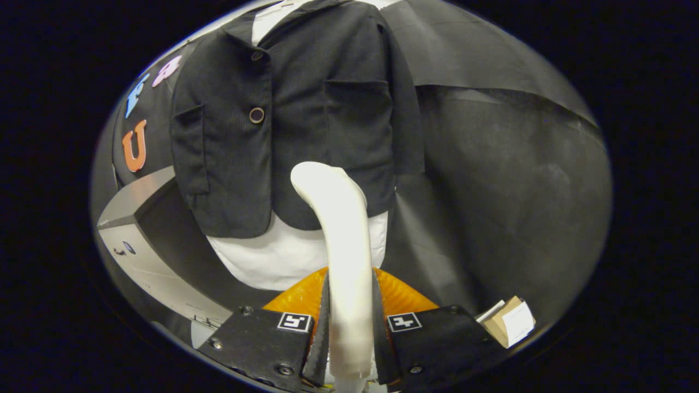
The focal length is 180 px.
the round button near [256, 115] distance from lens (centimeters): 17.8
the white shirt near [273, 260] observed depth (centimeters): 26.8
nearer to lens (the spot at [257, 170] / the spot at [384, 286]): spot at [384, 286]
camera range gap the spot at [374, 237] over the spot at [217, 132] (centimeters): 13.2
